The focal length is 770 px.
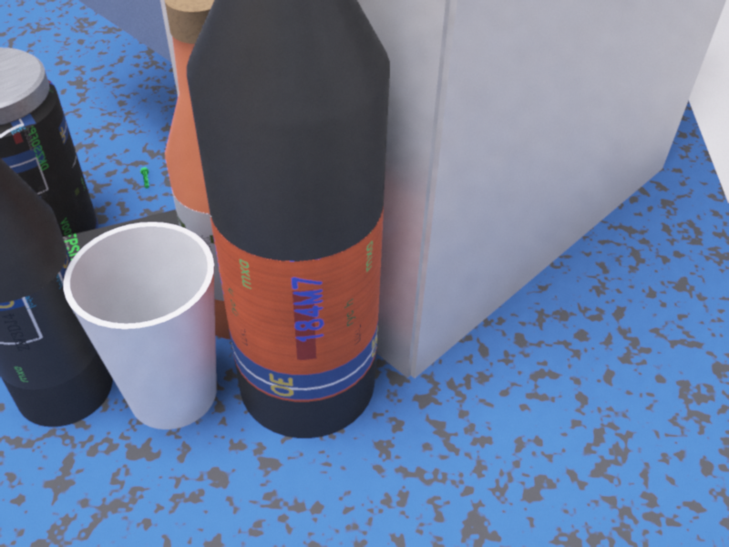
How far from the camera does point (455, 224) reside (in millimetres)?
425

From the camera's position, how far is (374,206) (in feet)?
1.201

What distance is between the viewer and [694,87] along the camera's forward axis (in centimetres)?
202.0

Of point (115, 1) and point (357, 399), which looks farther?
point (115, 1)

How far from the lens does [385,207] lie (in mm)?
422

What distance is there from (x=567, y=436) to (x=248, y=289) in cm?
22.6

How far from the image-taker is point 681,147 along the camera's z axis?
0.683 meters

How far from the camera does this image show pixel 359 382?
0.456m

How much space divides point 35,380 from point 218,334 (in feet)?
0.405

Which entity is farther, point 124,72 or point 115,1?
point 124,72

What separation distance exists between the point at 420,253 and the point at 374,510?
150mm

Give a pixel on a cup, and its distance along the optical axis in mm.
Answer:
(147,290), 466 mm

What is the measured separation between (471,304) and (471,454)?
0.323ft

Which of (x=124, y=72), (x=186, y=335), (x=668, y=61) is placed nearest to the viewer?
(x=186, y=335)

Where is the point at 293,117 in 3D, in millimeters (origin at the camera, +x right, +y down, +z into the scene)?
(-28, -62, 303)

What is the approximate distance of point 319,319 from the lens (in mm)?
392

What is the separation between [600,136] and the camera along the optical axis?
1.688 feet

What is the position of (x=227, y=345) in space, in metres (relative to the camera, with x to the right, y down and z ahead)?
(-0.093, 0.049, 0.520)
